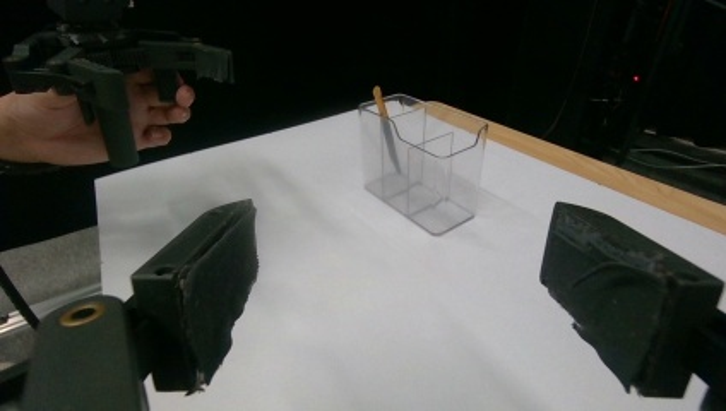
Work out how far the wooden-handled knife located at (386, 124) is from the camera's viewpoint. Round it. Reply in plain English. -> The estimated depth of the wooden-handled knife located at (386, 124) from the camera is 14 in.
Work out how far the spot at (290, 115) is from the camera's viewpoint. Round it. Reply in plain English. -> The estimated depth of the spot at (290, 115) from the camera is 55 in.
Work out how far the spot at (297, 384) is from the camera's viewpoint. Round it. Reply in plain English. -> The estimated depth of the spot at (297, 384) from the camera is 10 in.
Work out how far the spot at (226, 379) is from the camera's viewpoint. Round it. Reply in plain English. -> The estimated depth of the spot at (226, 379) from the camera is 10 in.
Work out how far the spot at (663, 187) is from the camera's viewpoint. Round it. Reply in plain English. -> The estimated depth of the spot at (663, 187) from the camera is 17 in.
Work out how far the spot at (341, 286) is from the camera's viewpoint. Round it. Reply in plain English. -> The estimated depth of the spot at (341, 286) from the camera is 12 in.
